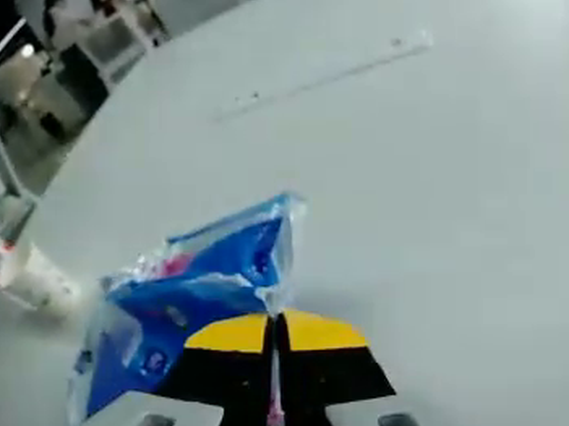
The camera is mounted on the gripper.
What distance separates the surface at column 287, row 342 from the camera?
Estimated at 9.2 cm.
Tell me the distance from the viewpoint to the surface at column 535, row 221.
18.3 cm.
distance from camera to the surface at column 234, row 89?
It's roughly 48.3 cm from the lens.
